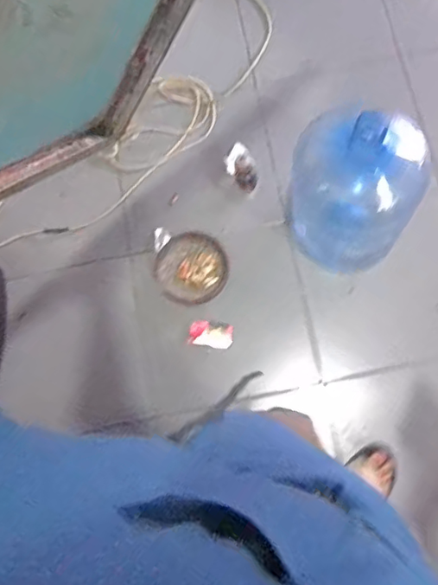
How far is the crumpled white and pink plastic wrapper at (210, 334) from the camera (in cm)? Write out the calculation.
Endpoints: (188, 331), (233, 338)
Actual span ≈ 10.8 cm
Apparent span = √((233 - 188)² + (338 - 331)²) = 46 px
Focal length ≈ 550 px
Distance = focal length × actual span / apparent span = 550 × 10.8 / 46 = 129.1 cm
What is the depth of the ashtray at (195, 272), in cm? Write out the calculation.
Endpoints: (152, 269), (229, 269)
Actual span ≈ 18.7 cm
Apparent span = 229 - 152 = 77 px
Distance = focal length × actual span / apparent span = 550 × 18.7 / 77 = 133.6 cm
